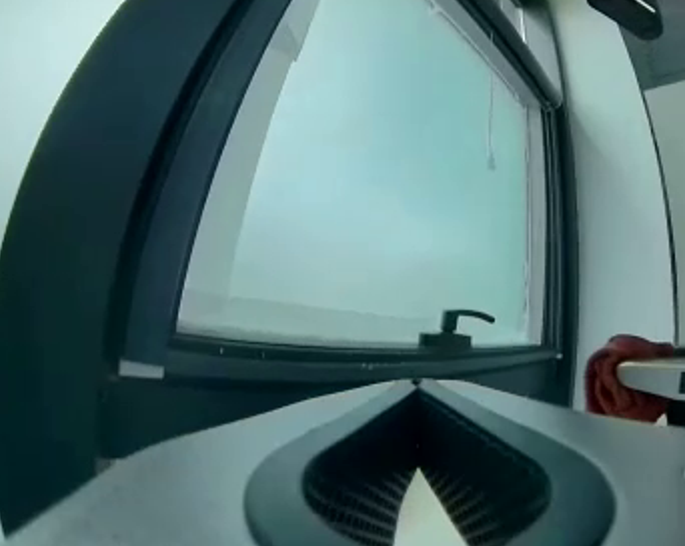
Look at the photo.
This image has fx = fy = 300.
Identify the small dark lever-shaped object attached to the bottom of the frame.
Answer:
It is a window handle.
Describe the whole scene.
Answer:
A wide-angle view looks toward a large dark-framed window with a pale, hazy view outside and a thin cord hanging near its upper right. A bundled reddish cloth rests at the right beside a pale wall. Part of the gripper, with a dark ribbed opening, fills the bottom of the view.
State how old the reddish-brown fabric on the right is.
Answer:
Can't tell its age from the photo.
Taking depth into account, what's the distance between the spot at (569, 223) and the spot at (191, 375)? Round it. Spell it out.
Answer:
thirty-two inches
